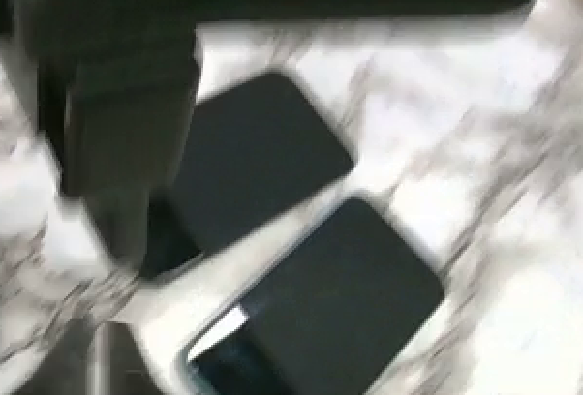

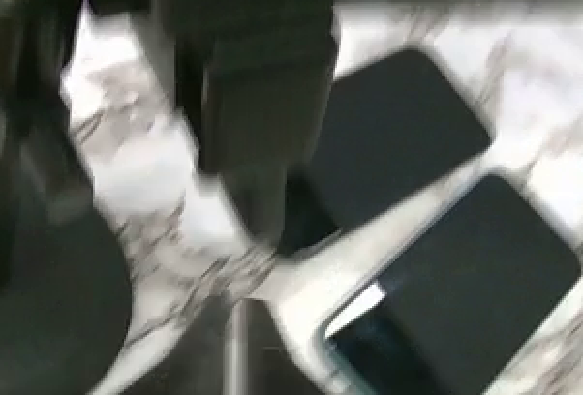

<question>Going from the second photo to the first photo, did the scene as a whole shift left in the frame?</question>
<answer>yes</answer>
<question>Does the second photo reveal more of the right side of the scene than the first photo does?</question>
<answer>no</answer>
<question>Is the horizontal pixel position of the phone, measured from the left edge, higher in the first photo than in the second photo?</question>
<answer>no</answer>
